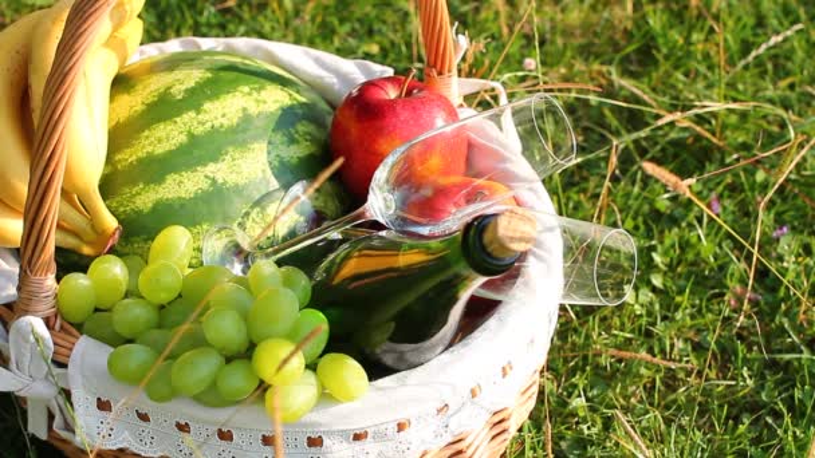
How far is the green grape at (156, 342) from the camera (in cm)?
107.1
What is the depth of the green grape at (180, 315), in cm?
109.4
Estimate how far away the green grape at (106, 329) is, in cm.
109.8
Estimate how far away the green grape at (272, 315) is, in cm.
104.6
